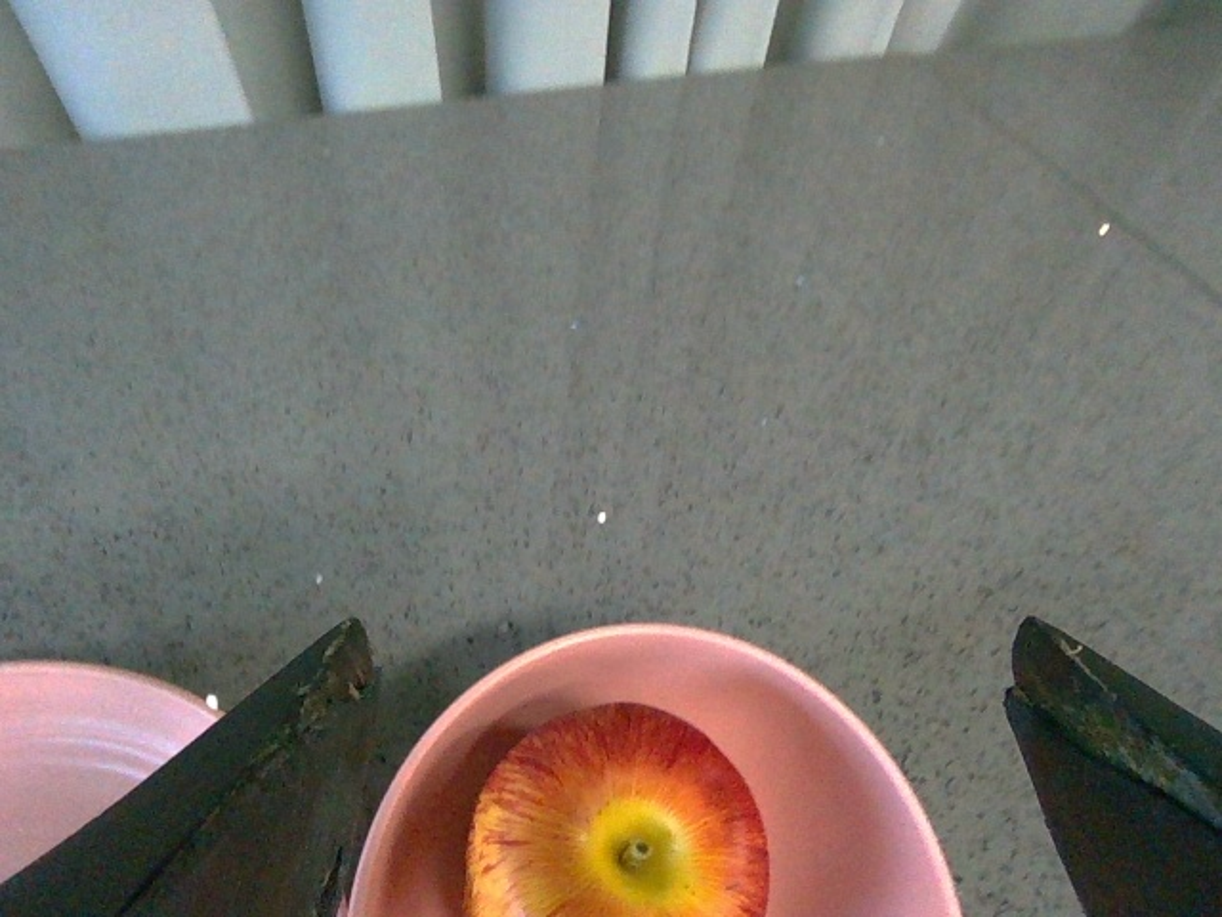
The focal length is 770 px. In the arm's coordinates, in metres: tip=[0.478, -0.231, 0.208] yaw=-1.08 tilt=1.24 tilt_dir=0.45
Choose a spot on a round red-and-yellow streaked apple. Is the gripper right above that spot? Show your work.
Round red-and-yellow streaked apple: pixel (613, 812)
Going straight down, the gripper lands at: (604, 816)
Gap right in the picture ≈ 0.002 m
Gap up in the picture ≈ 0.001 m
Picture right, in the arm's axes = (cos(yaw), sin(yaw)) = (cos(-1.08), sin(-1.08)) = (0.471, -0.882)
Picture up, in the arm's axes = (-sin(yaw), cos(yaw)) = (0.882, 0.471)
Move = gap right · picture right + gap up · picture up = 0.002 · (0.471, -0.882) + 0.001 · (0.882, 0.471) = (0.002, -0.001) m
Goal = tip + move = (0.478, -0.231) + (0.002, -0.001) = (0.480, -0.232) m
Length of the move = √(0.002² + (-0.001)²) = 0.002 m
Lined up (within 0.02 m)? 0.002 < 0.02, so yes
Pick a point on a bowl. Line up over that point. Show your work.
Bowl: pixel (854, 851)
Going straight down, the gripper lands at: (604, 816)
Gap right in the picture ≈ 0.064 m
Gap up in the picture ≈ 0.001 m
Picture right, in the arm's axes = (cos(yaw), sin(yaw)) = (cos(-1.08), sin(-1.08)) = (0.471, -0.882)
Picture up, in the arm's axes = (-sin(yaw), cos(yaw)) = (0.882, 0.471)
Move = gap right · picture right + gap up · picture up = 0.064 · (0.471, -0.882) + 0.001 · (0.882, 0.471) = (0.031, -0.056) m
Goal = tip + move = (0.478, -0.231) + (0.031, -0.056) = (0.509, -0.287) m
Length of the move = √(0.031² + (-0.056)²) = 0.064 m
Lined up already (within 0.02 m)? 0.064 ≥ 0.02, so no
